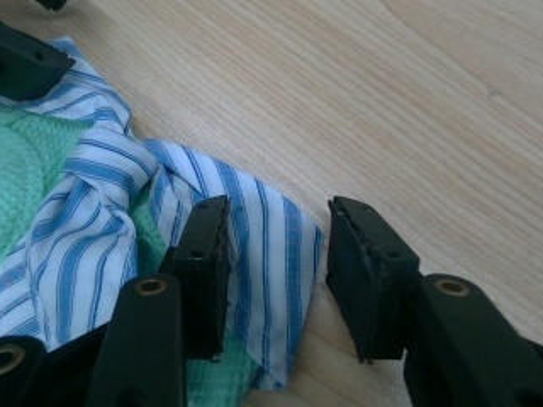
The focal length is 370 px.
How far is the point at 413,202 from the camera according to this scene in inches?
4.62

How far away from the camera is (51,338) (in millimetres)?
83

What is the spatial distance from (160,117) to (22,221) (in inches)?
2.21

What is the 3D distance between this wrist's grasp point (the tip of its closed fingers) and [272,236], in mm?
21

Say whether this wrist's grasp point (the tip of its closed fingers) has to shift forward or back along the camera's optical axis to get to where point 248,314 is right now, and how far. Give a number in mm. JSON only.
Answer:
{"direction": "back", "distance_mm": 24}

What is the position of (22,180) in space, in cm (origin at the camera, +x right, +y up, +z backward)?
(-7.8, 0.7, -11.1)

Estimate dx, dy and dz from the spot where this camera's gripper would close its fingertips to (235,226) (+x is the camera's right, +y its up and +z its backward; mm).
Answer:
(-11, 1, 21)

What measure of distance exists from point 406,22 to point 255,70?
0.188 ft

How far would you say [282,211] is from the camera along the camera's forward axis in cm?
9.3

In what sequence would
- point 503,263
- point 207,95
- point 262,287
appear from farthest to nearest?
point 207,95
point 503,263
point 262,287

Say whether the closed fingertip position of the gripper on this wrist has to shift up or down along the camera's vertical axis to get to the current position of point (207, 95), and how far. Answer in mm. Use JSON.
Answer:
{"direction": "up", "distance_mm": 45}

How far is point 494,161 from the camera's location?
0.393 feet

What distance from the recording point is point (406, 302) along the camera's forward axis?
71 millimetres

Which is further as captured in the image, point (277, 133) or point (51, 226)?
point (277, 133)

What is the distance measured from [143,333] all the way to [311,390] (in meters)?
0.067

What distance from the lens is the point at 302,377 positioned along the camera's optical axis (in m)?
0.105

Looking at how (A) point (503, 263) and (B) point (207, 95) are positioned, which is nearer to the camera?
(A) point (503, 263)

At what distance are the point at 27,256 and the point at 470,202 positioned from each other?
0.429 ft

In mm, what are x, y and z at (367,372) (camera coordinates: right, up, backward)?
(27, -47, -105)

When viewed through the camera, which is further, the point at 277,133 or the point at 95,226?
the point at 277,133

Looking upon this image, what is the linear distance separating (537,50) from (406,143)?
57 mm

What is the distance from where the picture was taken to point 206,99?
5.18 inches

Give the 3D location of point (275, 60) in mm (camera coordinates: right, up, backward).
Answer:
(1, 52, -135)

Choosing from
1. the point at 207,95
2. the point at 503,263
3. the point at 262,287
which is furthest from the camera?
the point at 207,95

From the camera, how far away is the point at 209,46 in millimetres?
138

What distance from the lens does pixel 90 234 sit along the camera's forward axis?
10.2 cm

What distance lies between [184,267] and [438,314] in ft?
0.144
